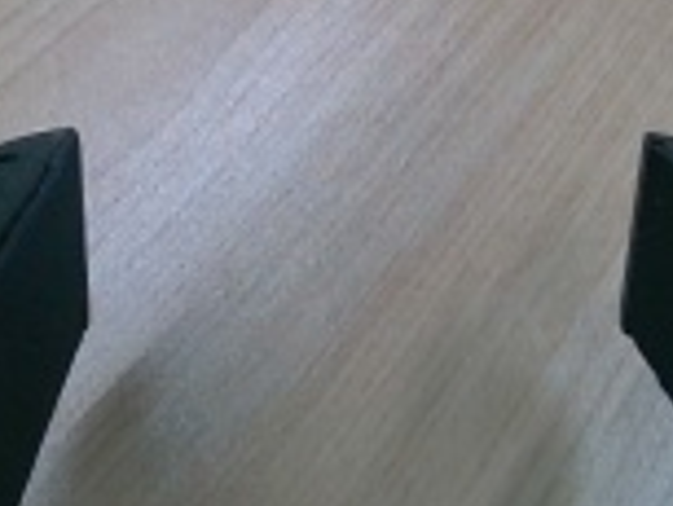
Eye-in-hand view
Quick one: how much further out is the spot at pixel (618,90) than the spot at pixel (310,371)?
=> 2.5 cm
distance from camera to the spot at pixel (622,433)?
=> 11.9 cm
Range to the spot at pixel (415,257)?
=> 12.7 cm
camera to the spot at pixel (125,407) distance pls
=> 11.4 cm
The spot at pixel (349,499) is it farther from camera than the spot at pixel (81,94)? Yes or no?
=> no
How far apart, point to point, are the spot at pixel (81,94) and the spot at pixel (618,90)?
=> 7.9 cm
Please estimate how far the spot at pixel (622,433) lies from the spot at pixel (415,257).
=> 3.2 cm
need distance the spot at pixel (310,371) to the spot at pixel (349,499)
=> 1.6 cm
